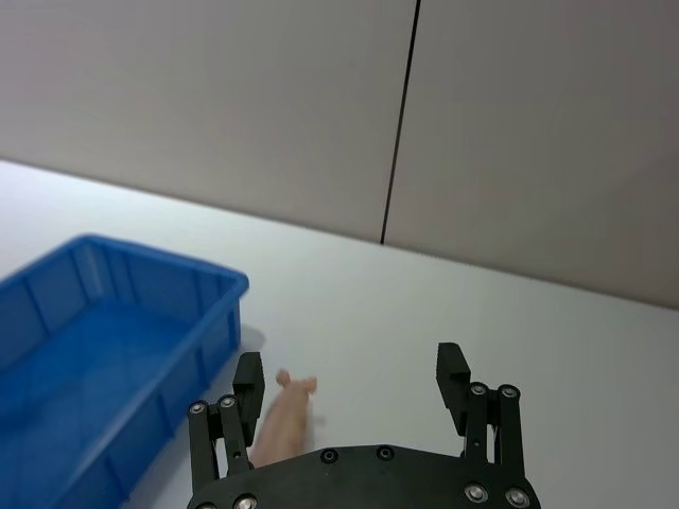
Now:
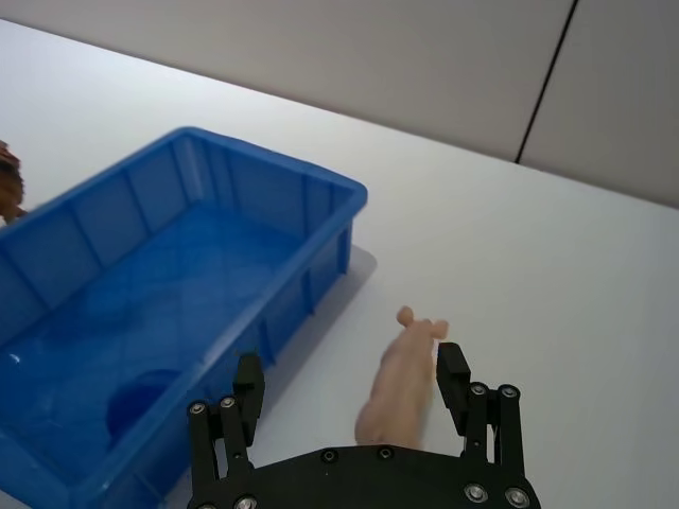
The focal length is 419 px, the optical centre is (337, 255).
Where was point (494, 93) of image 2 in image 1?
[354, 191]
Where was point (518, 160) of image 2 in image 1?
[382, 241]
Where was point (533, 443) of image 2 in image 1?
hidden
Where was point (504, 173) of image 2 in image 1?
[369, 253]
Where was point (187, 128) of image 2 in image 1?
[87, 235]
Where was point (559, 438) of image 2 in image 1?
hidden
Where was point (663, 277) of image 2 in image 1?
[489, 323]
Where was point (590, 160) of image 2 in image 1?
[432, 238]
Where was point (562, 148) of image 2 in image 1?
[411, 231]
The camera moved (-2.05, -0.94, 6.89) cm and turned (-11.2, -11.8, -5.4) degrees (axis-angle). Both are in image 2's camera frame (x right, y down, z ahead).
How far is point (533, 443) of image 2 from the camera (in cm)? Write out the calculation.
Same point in image 1: hidden, so can't triangulate
Depth ≈ 23.7 cm
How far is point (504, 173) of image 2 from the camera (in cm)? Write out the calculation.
Same point in image 1: (369, 253)
Lens distortion: small
Corrected for the turn = (369, 253) rotated by (11.2, 11.8, 5.4) degrees = (464, 176)
Parallax in x = 464 - 504 = -40 px
Pixels from centre = 464 - 337 = 127 px
Depth = (focal length × move right - pixels from centre × move ahead) / parallax = (419 × (-2.05) - 127 × 6.89) / (-40) = (-858.95 - 875.03) / (-40) = -1733.98 / (-40) = 43.3 cm
